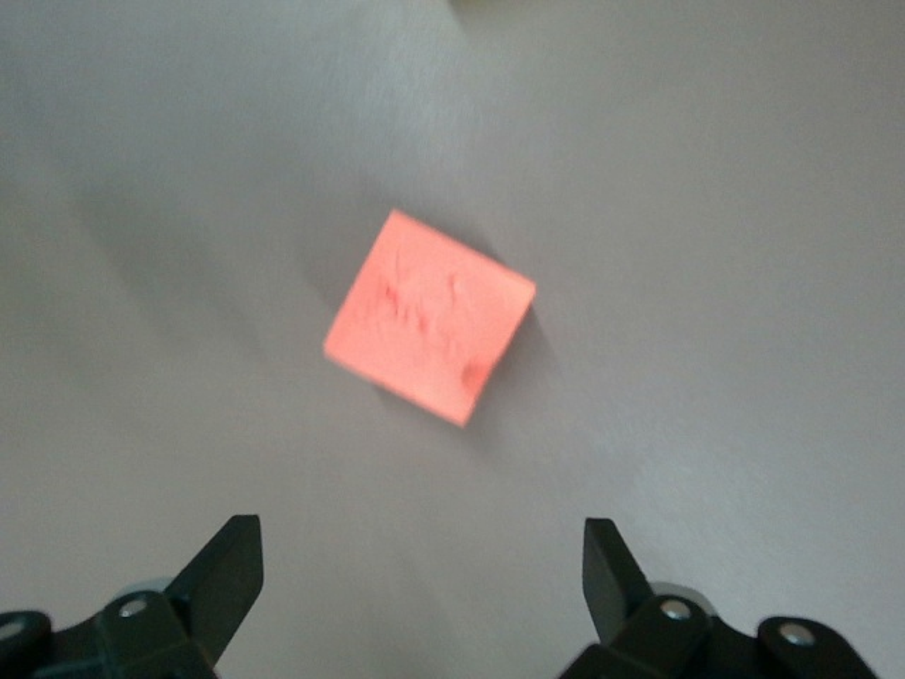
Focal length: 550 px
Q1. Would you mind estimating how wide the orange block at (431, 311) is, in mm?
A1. 62 mm

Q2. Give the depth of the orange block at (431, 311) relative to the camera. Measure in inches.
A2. 8.2 in

